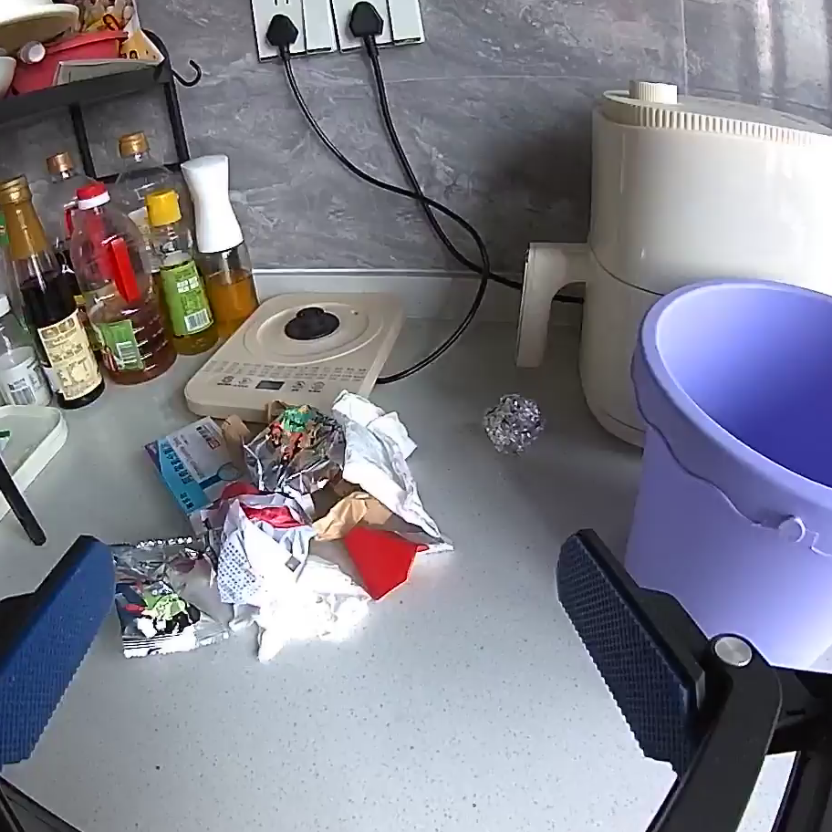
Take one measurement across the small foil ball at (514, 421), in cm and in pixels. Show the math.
Actual size ≈ 4.3 cm
Endpoints: (492, 444), (534, 402)
Size in pixels = √((534 − 492)² + (444 − 402)²) = 59 px
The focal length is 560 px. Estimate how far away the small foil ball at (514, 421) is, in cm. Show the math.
Distance = focal length × actual size / size in pixels = 560 × 4.3 / 59 = 40.8 cm
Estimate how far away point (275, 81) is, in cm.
54.5
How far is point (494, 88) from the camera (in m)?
0.48
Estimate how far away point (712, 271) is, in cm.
29.1
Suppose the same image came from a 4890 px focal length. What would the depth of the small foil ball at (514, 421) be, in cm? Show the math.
Distance = focal length × actual size / size in pixels = 4890 × 4.3 / 59 = 356.4 cm
